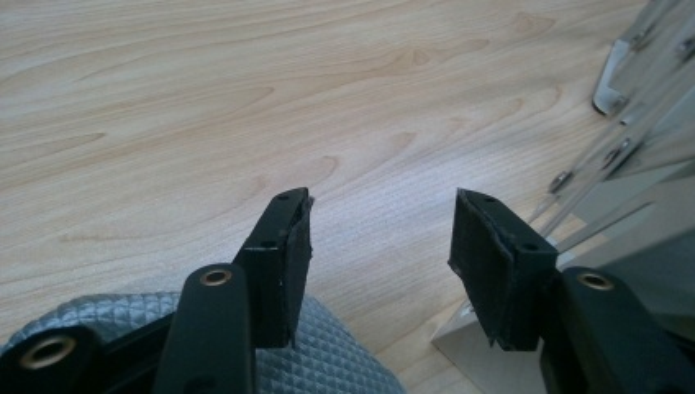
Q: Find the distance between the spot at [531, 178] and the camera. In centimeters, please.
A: The depth is 20.8 cm.
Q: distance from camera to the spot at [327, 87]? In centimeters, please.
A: Estimated at 22.7 cm.
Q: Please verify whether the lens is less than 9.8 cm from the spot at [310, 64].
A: No
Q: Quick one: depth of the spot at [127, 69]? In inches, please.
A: Depth: 8.7 in.
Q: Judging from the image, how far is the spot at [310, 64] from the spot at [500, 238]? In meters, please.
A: approx 0.193 m
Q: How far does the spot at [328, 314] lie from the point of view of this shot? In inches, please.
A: 6.2 in.
